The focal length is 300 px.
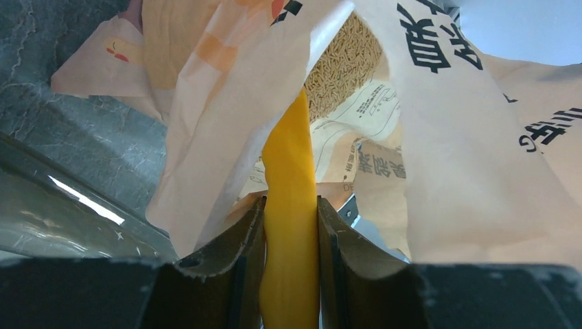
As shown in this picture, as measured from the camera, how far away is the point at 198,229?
115 mm

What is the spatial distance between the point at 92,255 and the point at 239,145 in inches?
3.82

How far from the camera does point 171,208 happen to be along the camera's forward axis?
0.406 ft

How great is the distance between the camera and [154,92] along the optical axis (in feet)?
0.581

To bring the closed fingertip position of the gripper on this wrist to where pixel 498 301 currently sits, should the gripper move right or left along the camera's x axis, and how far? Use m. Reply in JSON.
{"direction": "right", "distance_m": 0.023}

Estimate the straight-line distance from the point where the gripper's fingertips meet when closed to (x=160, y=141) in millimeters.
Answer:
146

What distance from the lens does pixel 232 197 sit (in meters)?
0.116

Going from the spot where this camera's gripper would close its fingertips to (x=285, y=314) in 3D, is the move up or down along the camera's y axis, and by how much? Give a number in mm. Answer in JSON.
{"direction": "down", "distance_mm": 31}

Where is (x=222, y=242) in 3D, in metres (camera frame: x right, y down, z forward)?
(-0.022, 0.023, 0.089)

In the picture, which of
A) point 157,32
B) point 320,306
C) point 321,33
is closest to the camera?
point 320,306

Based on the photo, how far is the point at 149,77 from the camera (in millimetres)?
172

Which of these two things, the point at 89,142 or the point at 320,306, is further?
the point at 89,142

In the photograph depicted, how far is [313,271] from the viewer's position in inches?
4.18

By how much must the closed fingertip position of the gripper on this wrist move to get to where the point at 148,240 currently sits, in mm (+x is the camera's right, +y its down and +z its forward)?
(-90, 29, 34)

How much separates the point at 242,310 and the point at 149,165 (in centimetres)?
20.9

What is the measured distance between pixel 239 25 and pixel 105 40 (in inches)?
3.57

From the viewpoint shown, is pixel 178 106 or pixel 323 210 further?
pixel 178 106

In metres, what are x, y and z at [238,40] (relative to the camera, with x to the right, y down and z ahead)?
(-0.027, -0.059, 0.140)

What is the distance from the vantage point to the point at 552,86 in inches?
6.32

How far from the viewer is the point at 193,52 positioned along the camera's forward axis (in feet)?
0.473

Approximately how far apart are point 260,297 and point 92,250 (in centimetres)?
10.0

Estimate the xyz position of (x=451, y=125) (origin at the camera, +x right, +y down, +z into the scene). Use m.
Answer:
(0.063, -0.016, 0.120)

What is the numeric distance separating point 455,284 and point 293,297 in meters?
0.078

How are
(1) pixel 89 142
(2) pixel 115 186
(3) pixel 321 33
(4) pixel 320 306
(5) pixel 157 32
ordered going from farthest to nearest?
(2) pixel 115 186 → (1) pixel 89 142 → (5) pixel 157 32 → (3) pixel 321 33 → (4) pixel 320 306

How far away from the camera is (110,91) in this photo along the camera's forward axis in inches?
7.03

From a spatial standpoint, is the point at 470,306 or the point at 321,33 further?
the point at 321,33

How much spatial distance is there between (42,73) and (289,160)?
0.549 ft
